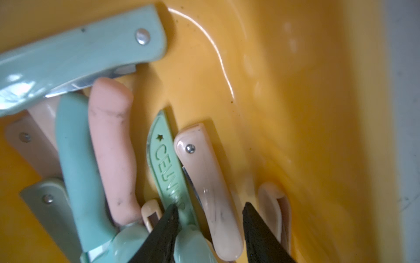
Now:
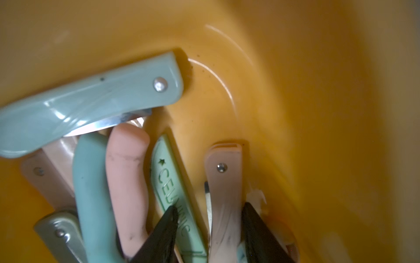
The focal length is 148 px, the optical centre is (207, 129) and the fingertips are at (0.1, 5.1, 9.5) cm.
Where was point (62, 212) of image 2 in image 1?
[49, 178]
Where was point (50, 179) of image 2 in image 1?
[37, 145]
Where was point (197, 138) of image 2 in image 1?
[186, 98]
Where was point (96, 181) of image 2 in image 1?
[81, 142]
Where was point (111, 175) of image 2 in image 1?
[94, 132]
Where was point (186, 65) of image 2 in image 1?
[168, 16]
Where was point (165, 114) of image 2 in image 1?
[154, 76]
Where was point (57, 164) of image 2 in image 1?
[44, 129]
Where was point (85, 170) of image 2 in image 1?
[69, 129]
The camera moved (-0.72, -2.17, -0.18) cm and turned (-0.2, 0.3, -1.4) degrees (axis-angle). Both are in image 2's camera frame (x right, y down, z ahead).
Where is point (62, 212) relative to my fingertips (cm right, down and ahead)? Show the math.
Same point in image 1: (49, 178)
Lens distortion: small
Corrected for the turn = (49, 178) rotated by (0.2, -0.3, 1.4) degrees = (46, 174)
Disparity in y = 174 − 212 = -38 px
Pixels from centre = 174 − 129 = 45 px
Depth = (focal length × move down − pixels from centre × move ahead) / disparity = (148 × (-2.17) − 45 × (-0.18)) / (-38) = (-321.16 − (-8.1)) / (-38) = -313.06 / (-38) = 8.2 cm
Right of the camera ≈ -8.2 cm
Down from the camera ≈ 4.3 cm
From the fingertips = (right, down, depth) − fingertips = (-8.2, 4.3, 8.2) − (0.1, 5.1, 9.5) = (-8.3, -0.8, -1.3) cm
If I closed now, would that point be between the fingertips? no
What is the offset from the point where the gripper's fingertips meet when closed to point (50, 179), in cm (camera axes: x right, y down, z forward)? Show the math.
Same point in image 1: (37, 145)
Lens distortion: small
Corrected for the turn = (37, 145) rotated by (0.2, -0.3, 1.4) degrees = (35, 140)
Disparity in y = 140 − 179 = -39 px
Pixels from centre = 140 − 129 = 11 px
Depth = (focal length × move down − pixels from centre × move ahead) / disparity = (148 × (-2.17) − 11 × (-0.18)) / (-39) = (-321.16 − (-1.98)) / (-39) = -319.18 / (-39) = 8.2 cm
Right of the camera ≈ -8.8 cm
Down from the camera ≈ 2.6 cm
From the fingertips = (right, down, depth) − fingertips = (-8.8, 2.6, 8.2) − (0.1, 5.1, 9.5) = (-8.9, -2.5, -1.3) cm
If I closed now, would that point be between the fingertips? no
